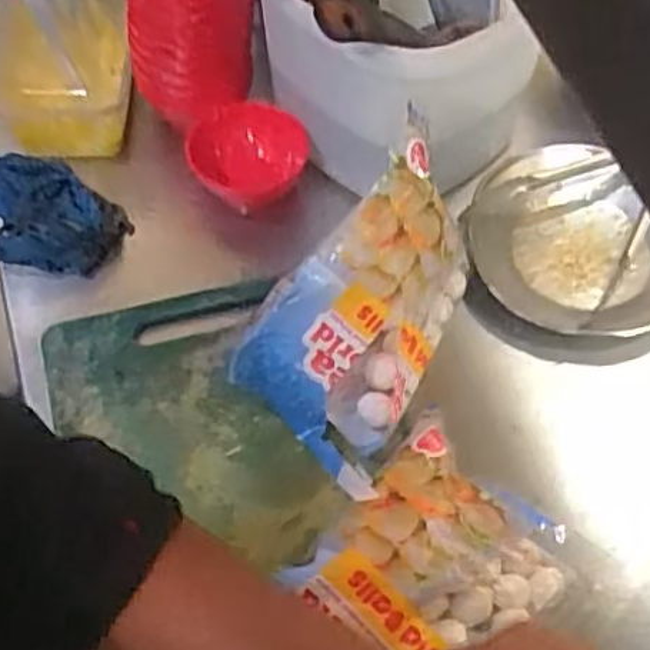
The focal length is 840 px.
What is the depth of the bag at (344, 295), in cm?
61.5
